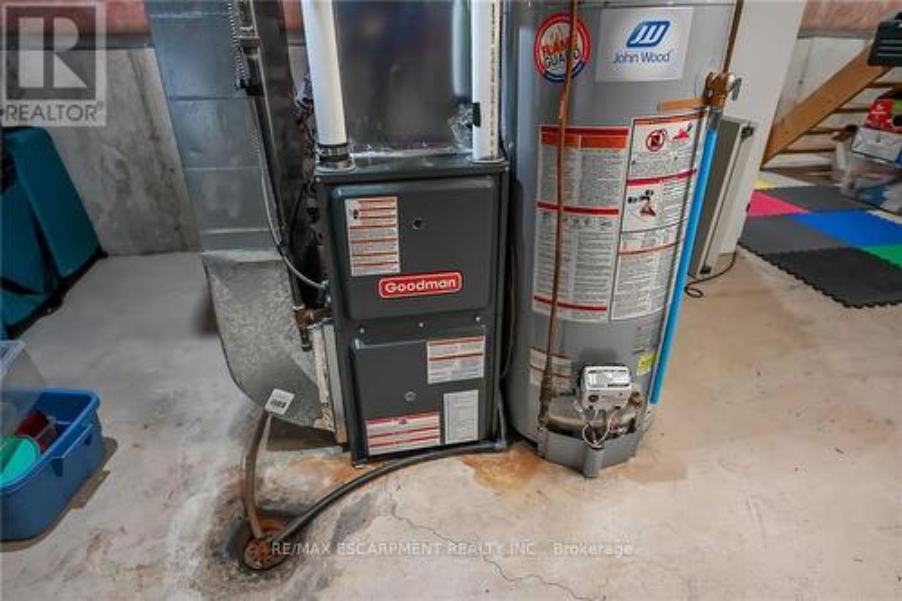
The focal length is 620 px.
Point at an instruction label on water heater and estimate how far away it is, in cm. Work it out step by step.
Pixel: (655, 212)
Edges: (632, 318), (673, 116)
Apparent size = sqrt((673 - 632)^2 + (318 - 116)^2) = 206 px
True size: about 52.0 cm
Depth = focal length * true size / apparent size = 620 * 52.0 / 206 = 156.5 cm
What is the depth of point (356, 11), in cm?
149.6
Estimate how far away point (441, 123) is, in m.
1.67
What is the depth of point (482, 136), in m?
1.55
